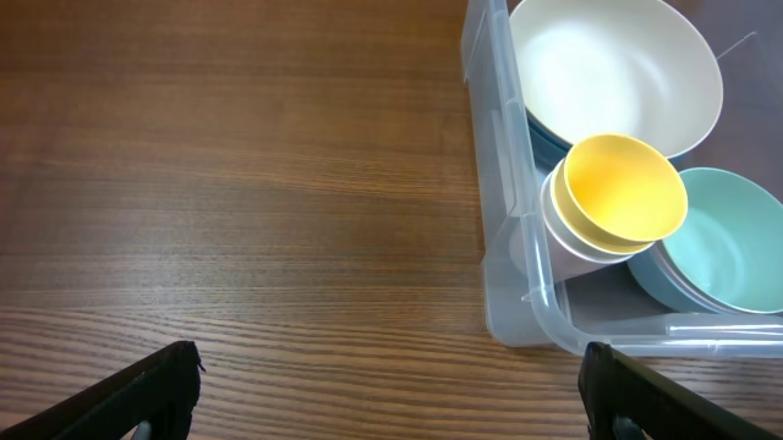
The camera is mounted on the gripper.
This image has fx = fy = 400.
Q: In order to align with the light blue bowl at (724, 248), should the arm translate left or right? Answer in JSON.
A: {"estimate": "right"}
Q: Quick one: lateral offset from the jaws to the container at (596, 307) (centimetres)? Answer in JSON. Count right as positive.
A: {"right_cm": 17.5}
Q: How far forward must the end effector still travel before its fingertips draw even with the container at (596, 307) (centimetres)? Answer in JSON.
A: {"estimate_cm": 20.2}
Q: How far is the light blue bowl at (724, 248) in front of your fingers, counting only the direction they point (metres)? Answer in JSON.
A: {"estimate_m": 0.228}
